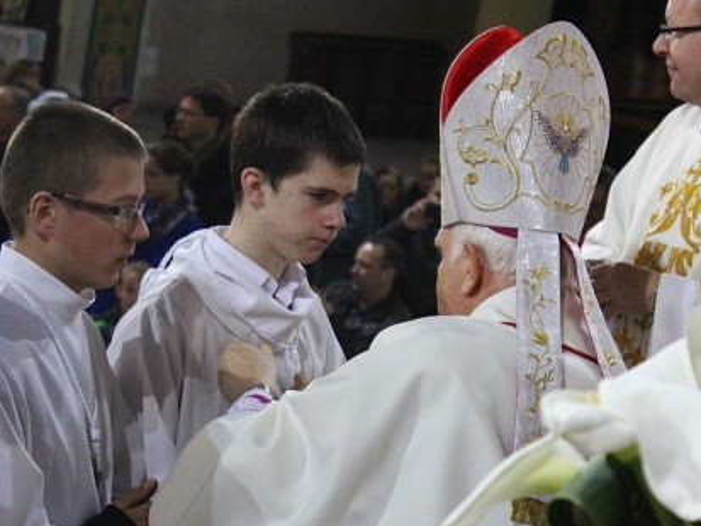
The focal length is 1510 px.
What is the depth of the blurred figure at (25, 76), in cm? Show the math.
Endpoints: (32, 60), (32, 97)
Physical size ≈ 23.0 cm
Size in pixels = 97 - 60 = 37 px
Distance from the camera = focal length × physical size / size in pixels = 1510 × 23.0 / 37 = 938.6 cm
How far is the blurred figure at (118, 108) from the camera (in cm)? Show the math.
Endpoints: (122, 93), (122, 123)
Physical size ≈ 18.1 cm
Size in pixels = 123 - 93 = 30 px
Distance from the camera = focal length × physical size / size in pixels = 1510 × 18.1 / 30 = 911.0 cm
